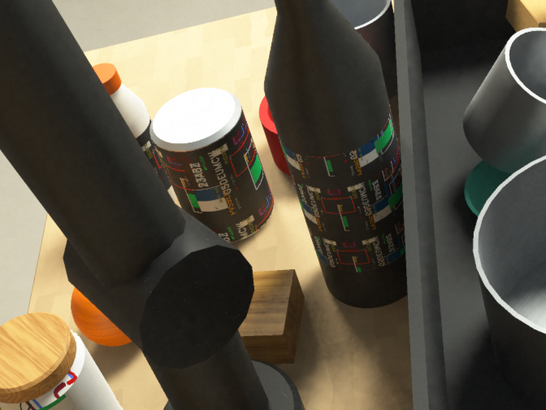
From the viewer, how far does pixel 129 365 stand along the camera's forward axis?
75.0 centimetres

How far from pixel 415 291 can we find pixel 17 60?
269 mm

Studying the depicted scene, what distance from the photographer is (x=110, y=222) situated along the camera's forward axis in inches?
19.17

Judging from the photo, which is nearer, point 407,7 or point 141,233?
point 141,233

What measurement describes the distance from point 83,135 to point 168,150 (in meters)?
0.299

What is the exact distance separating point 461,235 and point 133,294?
1.067 feet

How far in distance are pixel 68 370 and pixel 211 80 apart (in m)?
0.438

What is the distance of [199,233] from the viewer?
529 mm

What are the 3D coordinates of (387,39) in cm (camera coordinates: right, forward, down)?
(10.0, 86.6, -14.4)

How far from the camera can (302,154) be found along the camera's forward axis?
25.15 inches

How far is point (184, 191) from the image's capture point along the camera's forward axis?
30.83 inches

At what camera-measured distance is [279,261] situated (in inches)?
31.05

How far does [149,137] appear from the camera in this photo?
2.717ft

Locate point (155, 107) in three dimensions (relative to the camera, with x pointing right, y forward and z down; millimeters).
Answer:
(-116, 984, -96)

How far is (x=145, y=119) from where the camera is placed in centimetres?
82.2

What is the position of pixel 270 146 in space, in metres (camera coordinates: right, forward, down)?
(-0.002, 0.860, -0.050)

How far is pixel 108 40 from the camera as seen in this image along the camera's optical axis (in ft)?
8.114

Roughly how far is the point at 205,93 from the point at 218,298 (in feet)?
0.936

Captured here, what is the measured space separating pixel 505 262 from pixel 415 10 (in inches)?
12.18
